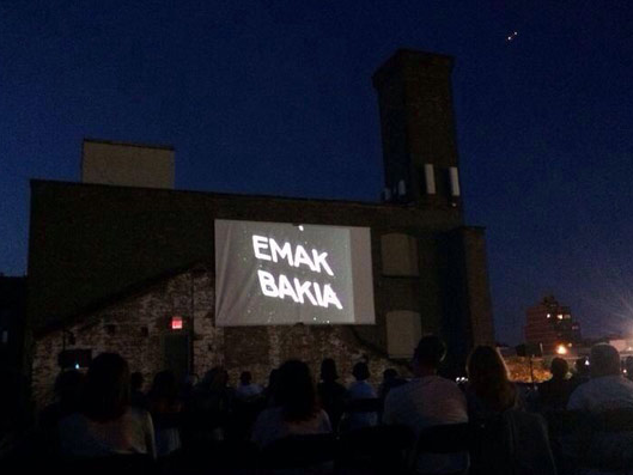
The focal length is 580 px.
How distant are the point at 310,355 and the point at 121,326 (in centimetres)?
545

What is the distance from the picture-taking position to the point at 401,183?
21.6m

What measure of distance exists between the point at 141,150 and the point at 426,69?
10958 millimetres

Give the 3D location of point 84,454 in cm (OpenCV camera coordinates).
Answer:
(-110, 103, 275)

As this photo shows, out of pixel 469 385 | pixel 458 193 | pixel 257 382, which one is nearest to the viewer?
pixel 469 385

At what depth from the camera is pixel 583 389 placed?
4.32 meters

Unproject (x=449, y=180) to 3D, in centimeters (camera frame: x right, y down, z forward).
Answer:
(496, -214, 2185)

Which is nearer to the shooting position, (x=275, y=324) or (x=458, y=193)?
(x=275, y=324)

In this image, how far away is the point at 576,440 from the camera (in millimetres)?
4167

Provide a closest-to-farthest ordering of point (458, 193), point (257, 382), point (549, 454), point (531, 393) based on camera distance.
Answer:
point (549, 454) < point (531, 393) < point (257, 382) < point (458, 193)

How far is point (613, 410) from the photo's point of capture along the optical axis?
3.80 metres

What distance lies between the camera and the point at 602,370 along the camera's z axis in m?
4.44

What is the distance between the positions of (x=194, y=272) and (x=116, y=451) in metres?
13.8

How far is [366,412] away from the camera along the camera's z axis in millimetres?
5693

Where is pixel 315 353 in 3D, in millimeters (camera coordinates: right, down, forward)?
(-37, 3465, 17367)

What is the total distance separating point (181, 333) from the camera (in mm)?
15974

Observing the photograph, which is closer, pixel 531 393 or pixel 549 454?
pixel 549 454

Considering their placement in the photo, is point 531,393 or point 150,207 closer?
point 531,393

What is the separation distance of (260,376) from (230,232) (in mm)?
4272

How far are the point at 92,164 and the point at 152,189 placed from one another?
9.23 feet

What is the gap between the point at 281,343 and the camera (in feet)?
56.0

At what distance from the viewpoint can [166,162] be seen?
1954cm

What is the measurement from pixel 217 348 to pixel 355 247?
5495mm
